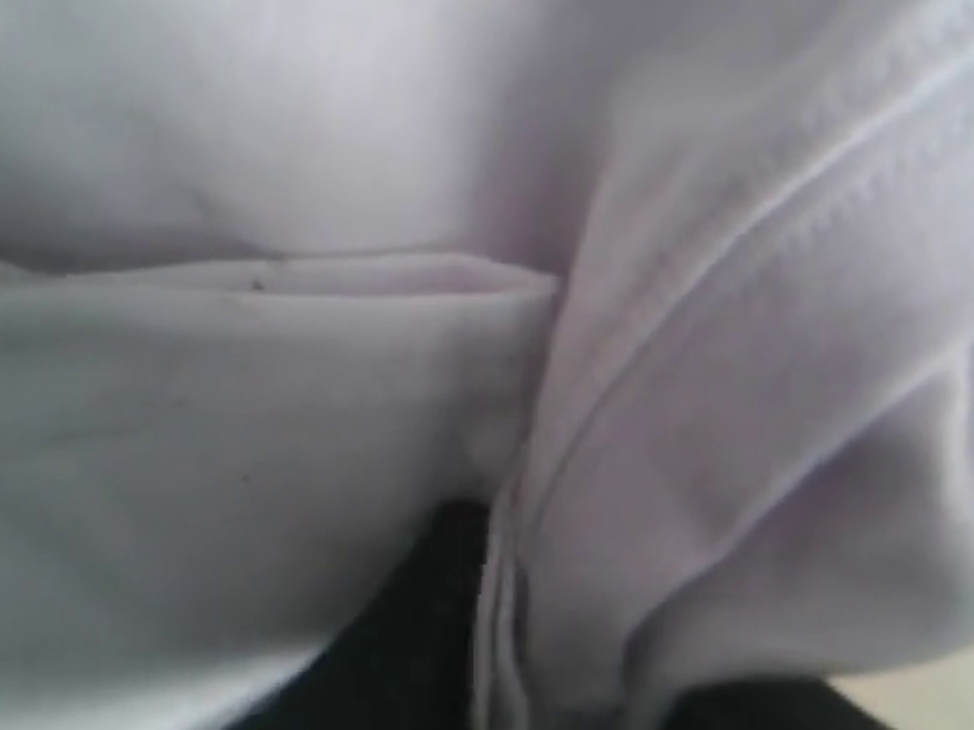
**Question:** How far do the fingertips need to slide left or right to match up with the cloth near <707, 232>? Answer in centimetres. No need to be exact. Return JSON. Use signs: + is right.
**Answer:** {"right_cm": 2}

